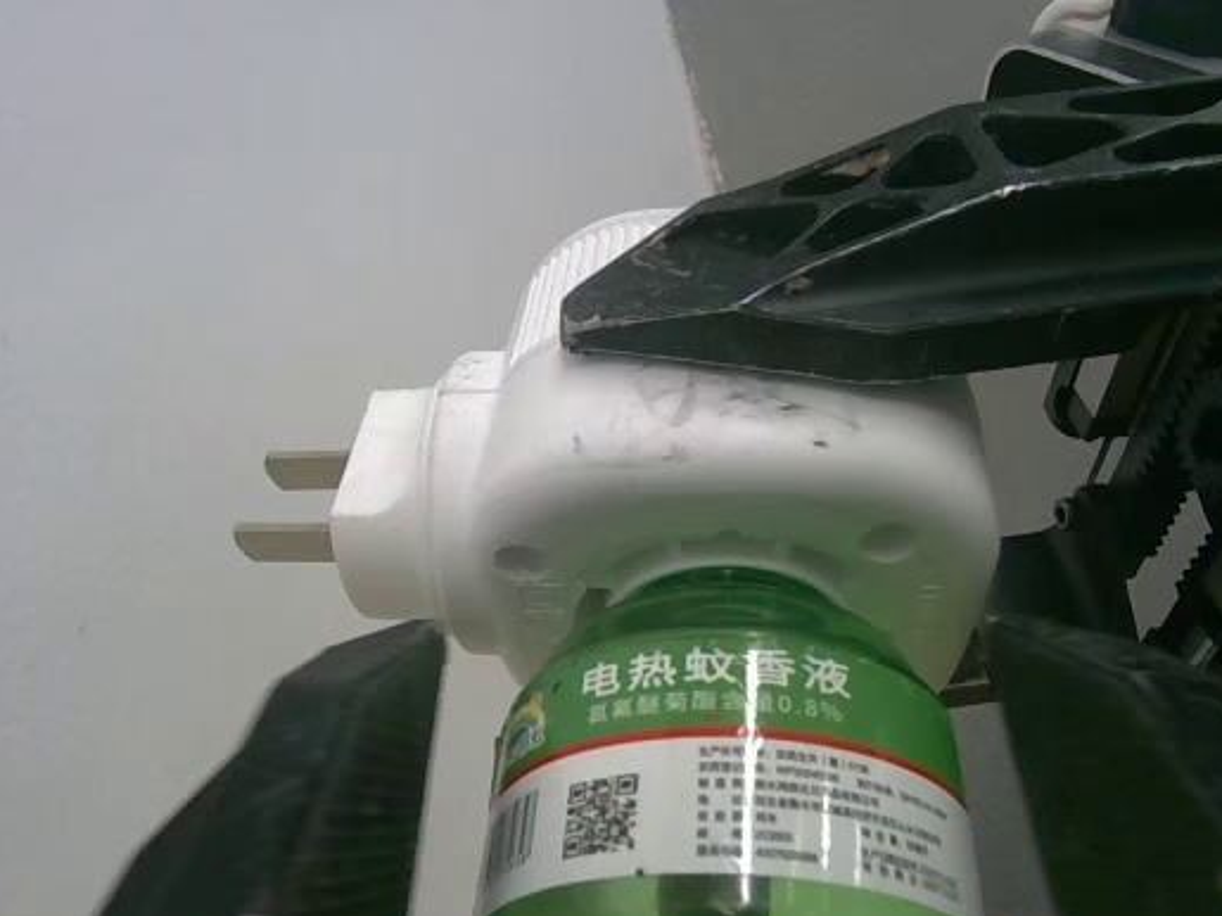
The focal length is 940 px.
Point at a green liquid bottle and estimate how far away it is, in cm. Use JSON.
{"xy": [729, 855], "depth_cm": 7.0}
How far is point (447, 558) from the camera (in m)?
0.092
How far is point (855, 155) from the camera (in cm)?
9.5
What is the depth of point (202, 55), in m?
0.355
